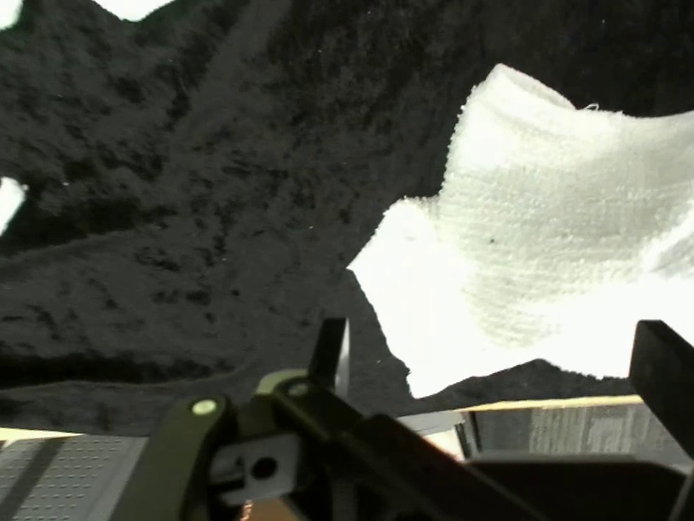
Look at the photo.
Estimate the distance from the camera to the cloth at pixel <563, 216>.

Estimated at 23.0 centimetres.

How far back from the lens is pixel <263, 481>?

Around 11.5 centimetres.

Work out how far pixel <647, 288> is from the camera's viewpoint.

I'd estimate 22.5 centimetres.

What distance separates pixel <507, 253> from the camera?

It's roughly 23.4 centimetres from the lens.

